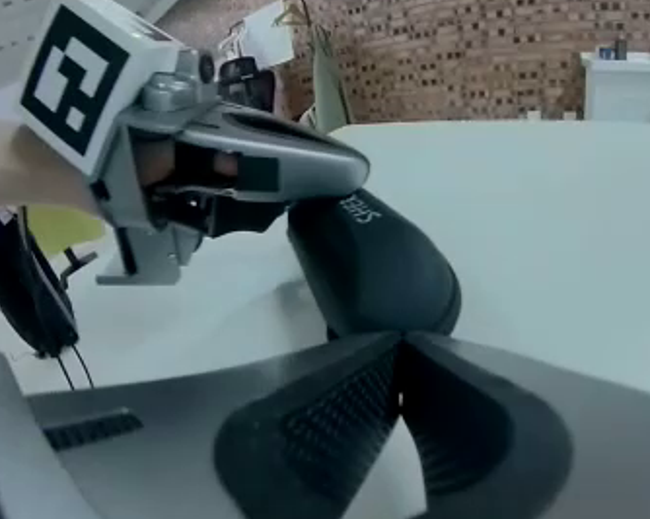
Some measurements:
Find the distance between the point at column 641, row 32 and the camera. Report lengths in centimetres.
69.2 cm or so.
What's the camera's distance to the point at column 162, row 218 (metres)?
I'd estimate 0.151 m.
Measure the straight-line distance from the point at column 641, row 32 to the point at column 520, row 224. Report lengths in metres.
Close to 2.005 m.
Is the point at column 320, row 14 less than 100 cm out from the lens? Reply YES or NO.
NO.
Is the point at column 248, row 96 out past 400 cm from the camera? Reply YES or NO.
NO.
